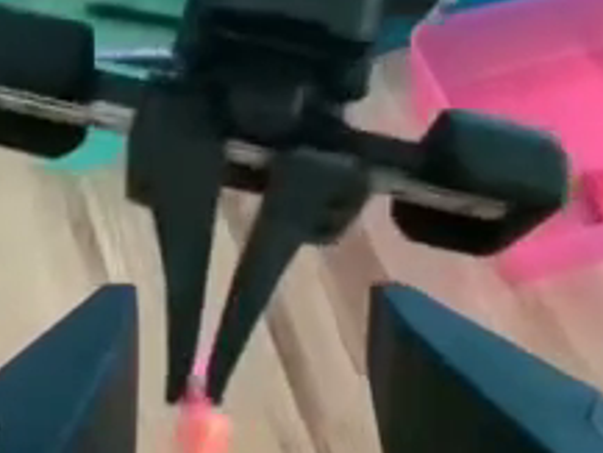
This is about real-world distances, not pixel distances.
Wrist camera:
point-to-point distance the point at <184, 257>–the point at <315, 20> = 7.8 cm
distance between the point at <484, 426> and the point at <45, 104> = 22.8 cm
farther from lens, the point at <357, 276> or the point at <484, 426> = the point at <357, 276>
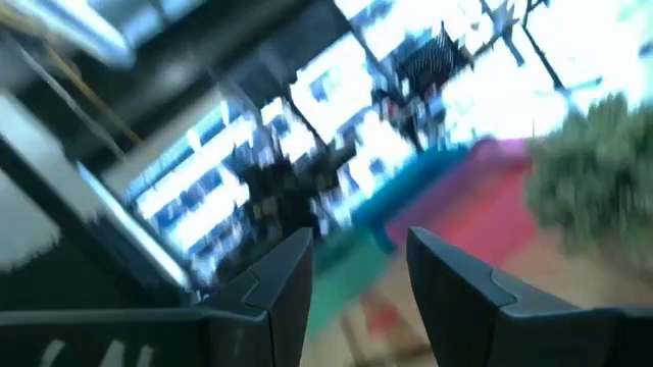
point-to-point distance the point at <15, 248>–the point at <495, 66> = 421.8 cm
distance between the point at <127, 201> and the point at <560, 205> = 374.3 cm
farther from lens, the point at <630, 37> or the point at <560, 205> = the point at <630, 37>
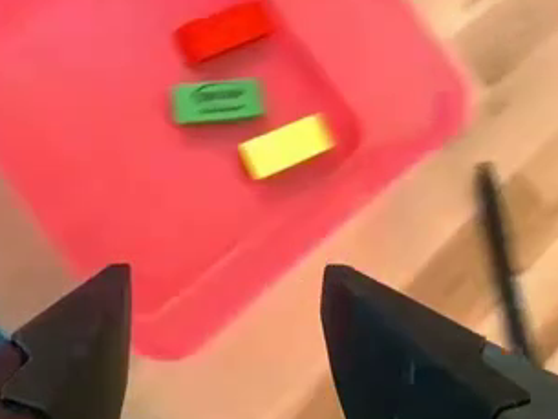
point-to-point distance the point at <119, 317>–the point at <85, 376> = 1.8 cm
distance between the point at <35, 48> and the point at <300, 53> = 13.9 cm
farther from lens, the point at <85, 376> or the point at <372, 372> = the point at <372, 372>
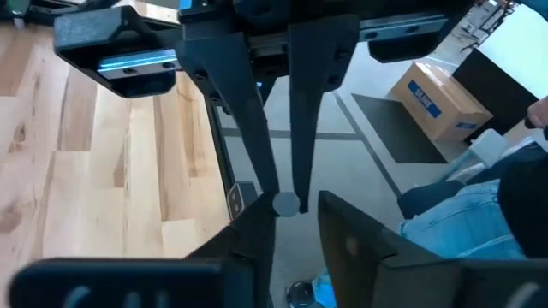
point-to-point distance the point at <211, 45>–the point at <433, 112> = 289.3 cm
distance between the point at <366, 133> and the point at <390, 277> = 232.2 cm
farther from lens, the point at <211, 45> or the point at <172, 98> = the point at <172, 98>
